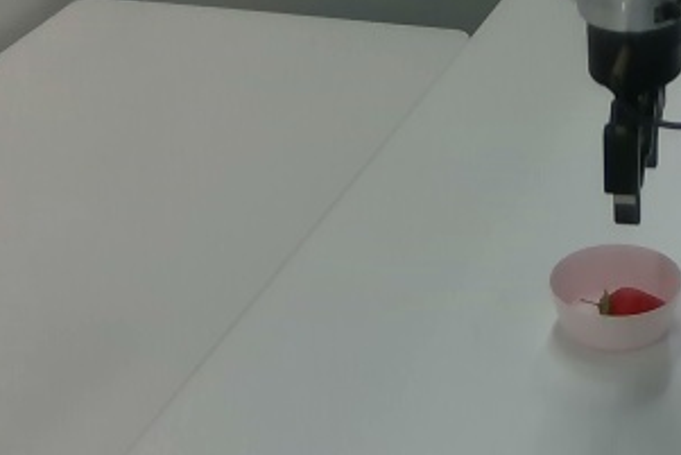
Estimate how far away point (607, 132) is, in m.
1.052
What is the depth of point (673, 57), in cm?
104.7
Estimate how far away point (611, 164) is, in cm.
106.5
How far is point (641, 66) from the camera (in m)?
1.041
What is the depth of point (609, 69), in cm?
105.2
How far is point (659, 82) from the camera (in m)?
1.053
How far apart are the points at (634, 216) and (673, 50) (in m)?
0.141
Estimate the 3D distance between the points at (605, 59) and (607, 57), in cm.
0.3
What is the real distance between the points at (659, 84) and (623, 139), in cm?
5.1
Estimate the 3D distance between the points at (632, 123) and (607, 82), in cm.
3.7
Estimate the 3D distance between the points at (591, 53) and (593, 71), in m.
0.015
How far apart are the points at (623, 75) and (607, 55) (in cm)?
2.0
